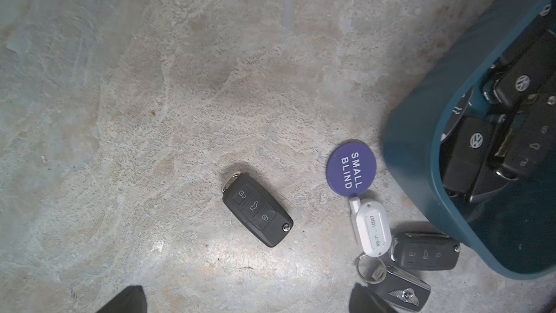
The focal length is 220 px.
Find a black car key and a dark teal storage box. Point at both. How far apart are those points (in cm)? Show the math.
Black car key: at (248, 200), depth ≈ 18.2 cm
Dark teal storage box: at (503, 239), depth ≈ 19.4 cm
Offset across the image ≈ 22.6 cm
Depth offset = 19.4 - 18.2 = 1.2 cm
Straight-line distance = √(offset across the image² + depth offset²) = √(22.6² + 1.2²) = 22.6 cm
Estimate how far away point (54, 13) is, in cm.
15.7
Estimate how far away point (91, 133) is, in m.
0.174
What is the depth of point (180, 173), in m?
0.187
